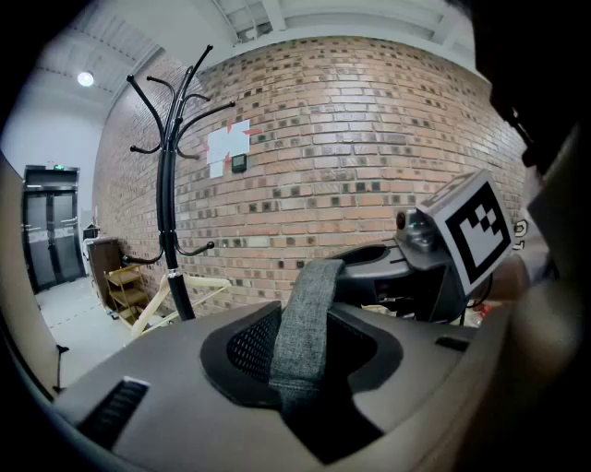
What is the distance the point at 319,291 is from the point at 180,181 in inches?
42.90

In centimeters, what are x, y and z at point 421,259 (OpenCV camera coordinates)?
(8.7, 1.8, 7.7)

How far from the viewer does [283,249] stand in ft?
2.20

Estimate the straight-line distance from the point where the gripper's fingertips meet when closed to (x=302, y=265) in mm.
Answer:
563

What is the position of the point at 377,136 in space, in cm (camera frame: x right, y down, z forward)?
(38.0, -46.1, 52.3)

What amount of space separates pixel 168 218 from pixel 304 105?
0.77m

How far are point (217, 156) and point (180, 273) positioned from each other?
0.66 metres

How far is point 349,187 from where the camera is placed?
0.58 meters

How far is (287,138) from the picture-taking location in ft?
1.95

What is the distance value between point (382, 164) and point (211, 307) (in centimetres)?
132.3

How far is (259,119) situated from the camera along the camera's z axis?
1.966 ft

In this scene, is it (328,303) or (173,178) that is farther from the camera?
(173,178)

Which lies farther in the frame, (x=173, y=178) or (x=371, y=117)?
(x=371, y=117)

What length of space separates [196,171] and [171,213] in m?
0.58

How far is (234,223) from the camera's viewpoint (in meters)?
0.70

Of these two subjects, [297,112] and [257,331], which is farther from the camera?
[297,112]

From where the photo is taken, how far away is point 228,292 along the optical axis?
2.514ft

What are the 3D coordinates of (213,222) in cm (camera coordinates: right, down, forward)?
(-47.1, -6.5, 72.2)

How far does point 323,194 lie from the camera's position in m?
0.60

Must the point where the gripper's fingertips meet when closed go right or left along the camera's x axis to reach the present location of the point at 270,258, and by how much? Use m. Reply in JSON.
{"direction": "left", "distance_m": 0.142}

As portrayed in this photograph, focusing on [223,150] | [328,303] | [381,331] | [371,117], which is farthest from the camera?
[223,150]

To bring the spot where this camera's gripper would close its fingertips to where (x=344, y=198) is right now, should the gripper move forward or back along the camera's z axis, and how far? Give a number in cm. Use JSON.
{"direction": "forward", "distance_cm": 48.1}

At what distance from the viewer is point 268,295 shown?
2.359ft

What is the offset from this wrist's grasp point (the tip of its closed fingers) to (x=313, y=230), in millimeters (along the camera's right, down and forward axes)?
(69, -68, 524)

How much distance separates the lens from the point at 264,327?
0.239ft

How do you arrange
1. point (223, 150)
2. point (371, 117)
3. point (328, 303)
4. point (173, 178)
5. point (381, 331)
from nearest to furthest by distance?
point (381, 331) → point (328, 303) → point (173, 178) → point (371, 117) → point (223, 150)

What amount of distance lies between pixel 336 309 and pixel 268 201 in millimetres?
628
